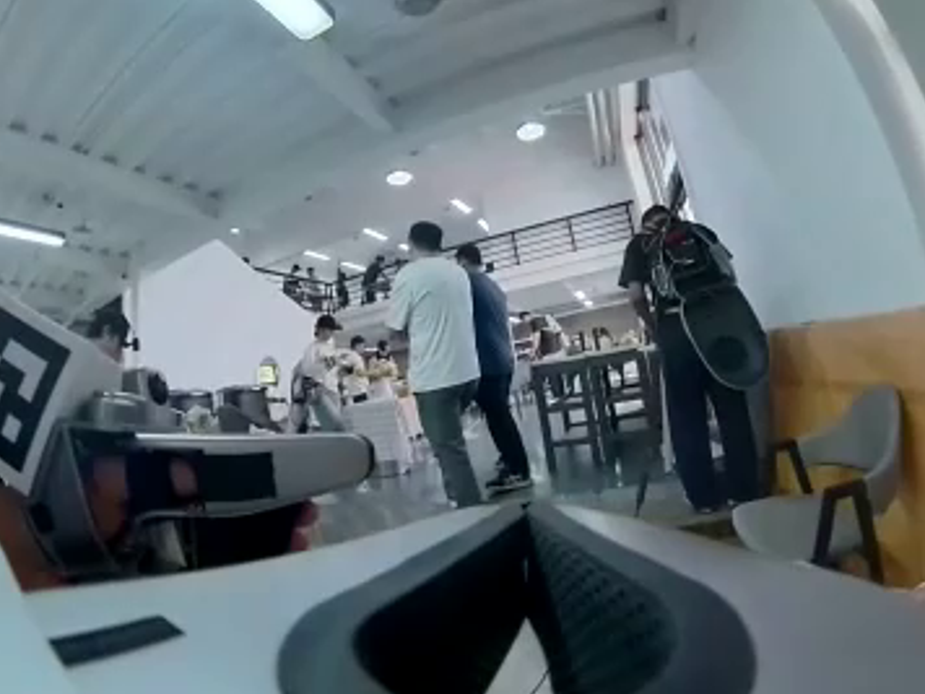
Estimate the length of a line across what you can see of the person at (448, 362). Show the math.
True size ≈ 34.9 cm
Edge pixels: (408, 367), (478, 360)
Size in the image = √((478 - 408)² + (367 - 360)²) = 70 px
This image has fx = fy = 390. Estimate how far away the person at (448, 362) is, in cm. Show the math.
Distance from the camera = focal length · true size / size in the image = 390 · 34.9 / 70 = 194.4 cm
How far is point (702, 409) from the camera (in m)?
1.686
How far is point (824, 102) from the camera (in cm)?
99.7
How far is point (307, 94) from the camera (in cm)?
208.0
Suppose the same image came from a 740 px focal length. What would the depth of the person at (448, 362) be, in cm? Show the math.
Distance from the camera = focal length · true size / size in the image = 740 · 34.9 / 70 = 368.9 cm
